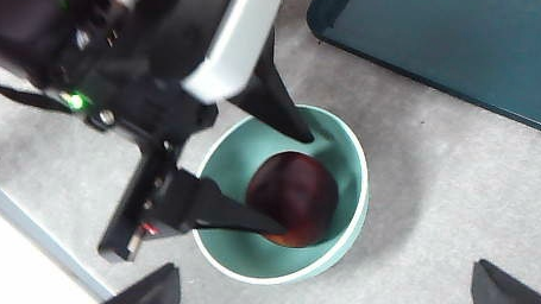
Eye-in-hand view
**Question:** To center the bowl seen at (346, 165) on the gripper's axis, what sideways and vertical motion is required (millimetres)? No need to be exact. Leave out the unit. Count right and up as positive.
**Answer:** 14, -69

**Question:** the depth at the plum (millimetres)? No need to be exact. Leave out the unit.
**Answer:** 324

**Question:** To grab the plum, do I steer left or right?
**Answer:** left

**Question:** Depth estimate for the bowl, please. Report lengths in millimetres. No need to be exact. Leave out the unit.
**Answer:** 364

